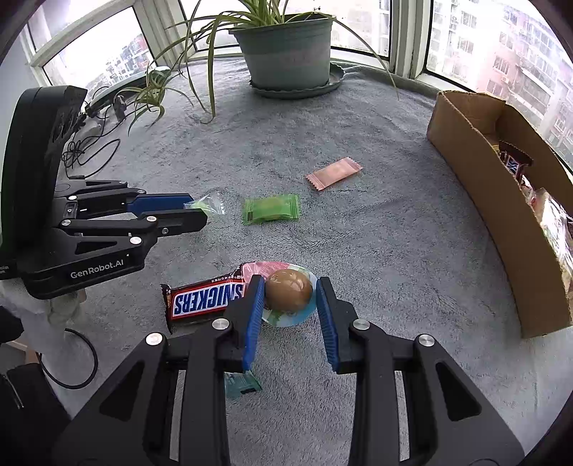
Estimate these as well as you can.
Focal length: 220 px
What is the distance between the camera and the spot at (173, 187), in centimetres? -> 21.9 centimetres.
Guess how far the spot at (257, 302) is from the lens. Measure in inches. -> Roughly 3.7 inches from the viewpoint.
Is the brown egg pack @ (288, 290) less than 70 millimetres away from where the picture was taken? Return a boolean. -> false
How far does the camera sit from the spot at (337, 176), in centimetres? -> It's roughly 18.9 centimetres from the lens.
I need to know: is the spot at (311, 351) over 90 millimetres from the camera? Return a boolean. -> true
